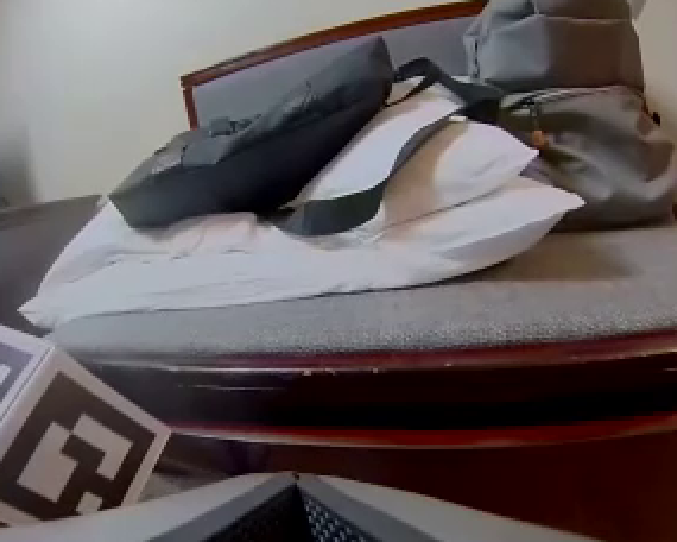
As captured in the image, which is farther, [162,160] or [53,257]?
[53,257]

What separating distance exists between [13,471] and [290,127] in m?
0.420

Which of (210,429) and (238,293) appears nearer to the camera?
(210,429)

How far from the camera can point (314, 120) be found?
42.0 cm

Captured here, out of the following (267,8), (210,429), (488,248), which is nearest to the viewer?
(210,429)

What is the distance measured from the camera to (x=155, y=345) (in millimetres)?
306

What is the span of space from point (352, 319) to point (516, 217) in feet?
0.519

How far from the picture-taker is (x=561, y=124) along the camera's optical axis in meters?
0.415

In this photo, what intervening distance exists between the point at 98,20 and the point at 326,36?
2.233ft

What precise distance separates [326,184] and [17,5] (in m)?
1.400

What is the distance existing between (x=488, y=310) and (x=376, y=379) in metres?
0.104

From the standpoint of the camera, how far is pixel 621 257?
31.5 centimetres

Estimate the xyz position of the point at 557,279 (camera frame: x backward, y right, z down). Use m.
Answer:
(-0.292, 0.189, 0.005)

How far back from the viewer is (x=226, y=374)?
0.259 m

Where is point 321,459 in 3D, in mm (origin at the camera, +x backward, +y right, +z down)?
(-255, -11, 145)

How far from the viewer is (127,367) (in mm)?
284

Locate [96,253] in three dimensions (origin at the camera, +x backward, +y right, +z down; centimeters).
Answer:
(-49.0, -37.8, -3.3)

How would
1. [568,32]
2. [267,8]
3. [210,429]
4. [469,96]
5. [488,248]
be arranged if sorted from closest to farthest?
[210,429] → [488,248] → [568,32] → [469,96] → [267,8]

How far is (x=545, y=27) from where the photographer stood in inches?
14.49

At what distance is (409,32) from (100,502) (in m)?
0.813

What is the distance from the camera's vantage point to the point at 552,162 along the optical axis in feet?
1.414

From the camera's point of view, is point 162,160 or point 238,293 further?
point 162,160

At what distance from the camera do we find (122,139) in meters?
0.858
